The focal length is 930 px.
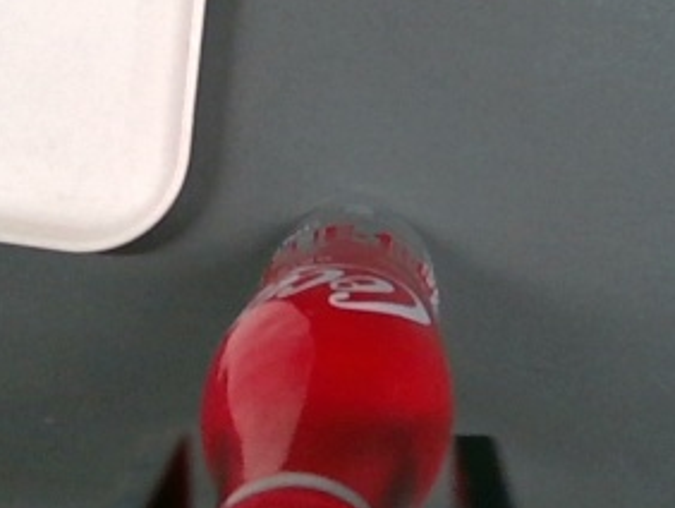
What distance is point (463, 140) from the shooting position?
287mm

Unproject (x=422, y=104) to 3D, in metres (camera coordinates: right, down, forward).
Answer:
(0.027, -0.047, 0.285)

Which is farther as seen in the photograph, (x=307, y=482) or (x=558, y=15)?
(x=558, y=15)

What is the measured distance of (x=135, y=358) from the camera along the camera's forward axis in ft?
1.00

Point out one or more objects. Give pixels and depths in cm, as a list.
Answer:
- bottle [319, 408]: 15.6 cm

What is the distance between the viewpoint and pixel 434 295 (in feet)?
0.85

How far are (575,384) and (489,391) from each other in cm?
2.8

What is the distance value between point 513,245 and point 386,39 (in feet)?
0.25

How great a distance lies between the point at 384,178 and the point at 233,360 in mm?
125

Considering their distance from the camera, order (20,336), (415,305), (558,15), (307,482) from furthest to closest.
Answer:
1. (20,336)
2. (558,15)
3. (415,305)
4. (307,482)

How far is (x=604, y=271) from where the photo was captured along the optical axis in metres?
0.29

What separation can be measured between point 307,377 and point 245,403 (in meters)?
0.01

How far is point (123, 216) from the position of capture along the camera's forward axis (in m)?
0.29

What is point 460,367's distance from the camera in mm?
302

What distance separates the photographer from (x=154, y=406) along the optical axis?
0.31m

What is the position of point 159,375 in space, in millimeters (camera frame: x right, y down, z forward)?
(-57, 39, 305)

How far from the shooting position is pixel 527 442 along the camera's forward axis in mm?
306

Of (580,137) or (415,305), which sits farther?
(580,137)
